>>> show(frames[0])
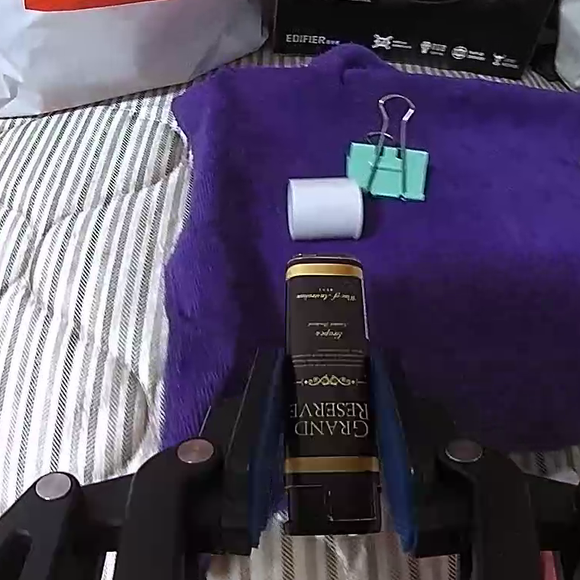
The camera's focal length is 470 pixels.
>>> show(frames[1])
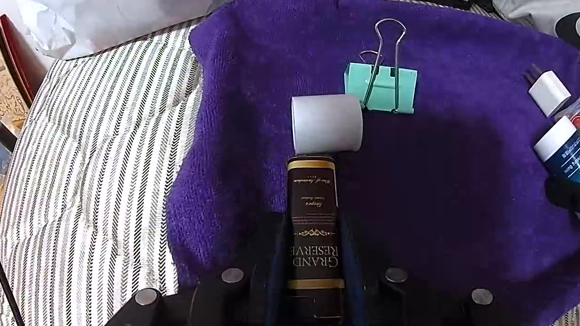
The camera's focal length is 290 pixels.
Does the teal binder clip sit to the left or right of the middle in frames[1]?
right
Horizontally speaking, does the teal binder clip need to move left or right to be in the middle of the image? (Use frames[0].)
left
